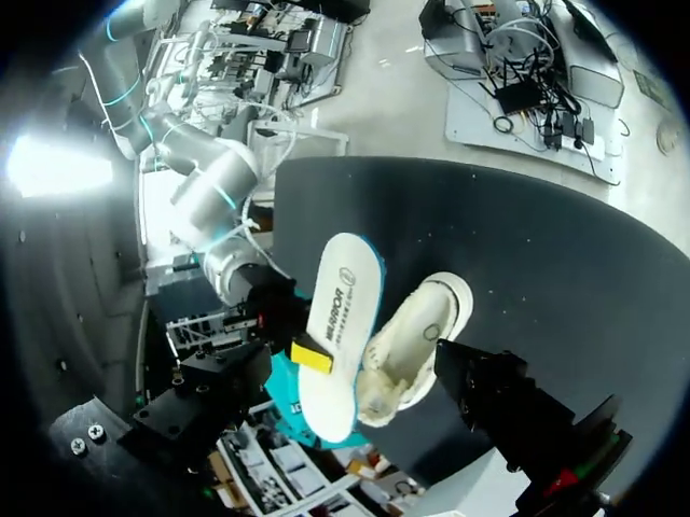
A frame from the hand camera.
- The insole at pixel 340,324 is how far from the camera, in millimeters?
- About 178 millimeters
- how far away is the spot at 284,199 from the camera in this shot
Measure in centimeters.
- About 62.3 centimeters
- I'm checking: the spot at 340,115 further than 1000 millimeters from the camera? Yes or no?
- Yes
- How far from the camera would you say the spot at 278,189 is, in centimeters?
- About 64.3 centimeters
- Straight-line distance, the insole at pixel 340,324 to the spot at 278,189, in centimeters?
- About 58.4 centimeters
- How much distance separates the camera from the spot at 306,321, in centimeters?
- About 25.3 centimeters
